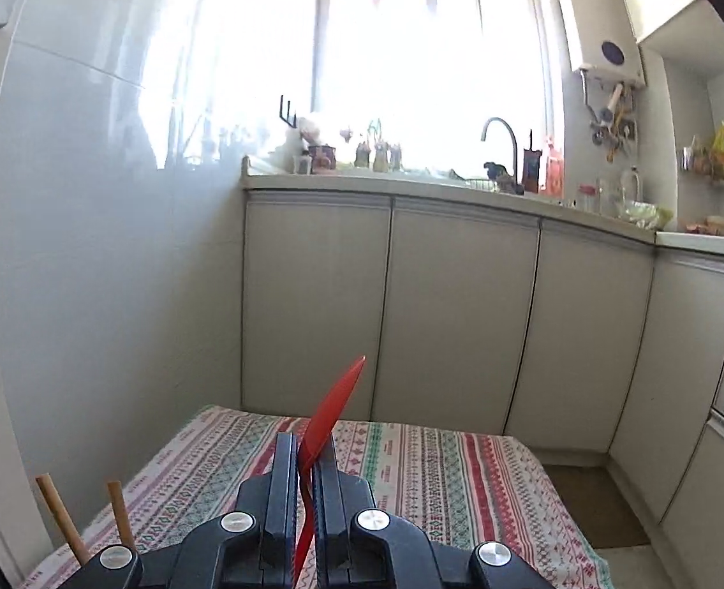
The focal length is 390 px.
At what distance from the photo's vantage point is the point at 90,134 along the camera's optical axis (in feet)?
1.443

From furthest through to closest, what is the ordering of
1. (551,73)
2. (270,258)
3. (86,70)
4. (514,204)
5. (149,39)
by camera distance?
1. (551,73)
2. (270,258)
3. (514,204)
4. (149,39)
5. (86,70)

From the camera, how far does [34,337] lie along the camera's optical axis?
370mm

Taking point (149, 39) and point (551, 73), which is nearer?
point (149, 39)

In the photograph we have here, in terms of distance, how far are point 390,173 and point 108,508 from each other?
4.901 ft

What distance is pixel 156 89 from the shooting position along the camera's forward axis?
0.575m

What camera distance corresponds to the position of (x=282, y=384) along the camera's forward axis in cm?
111.0

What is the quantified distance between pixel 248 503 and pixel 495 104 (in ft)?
5.988

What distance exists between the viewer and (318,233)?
1.030m

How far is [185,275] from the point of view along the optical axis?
0.772 m

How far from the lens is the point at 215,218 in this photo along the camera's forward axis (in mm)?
884

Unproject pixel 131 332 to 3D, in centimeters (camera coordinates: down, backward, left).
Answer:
(5.8, -59.0, 39.7)

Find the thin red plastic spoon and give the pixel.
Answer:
[332,413]

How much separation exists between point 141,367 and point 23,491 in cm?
40.4

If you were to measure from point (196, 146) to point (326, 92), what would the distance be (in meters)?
1.063

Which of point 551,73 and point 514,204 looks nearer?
point 514,204

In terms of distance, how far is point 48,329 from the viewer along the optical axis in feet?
1.306

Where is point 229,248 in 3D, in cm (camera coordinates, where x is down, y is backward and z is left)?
(-12.4, -97.1, 33.9)
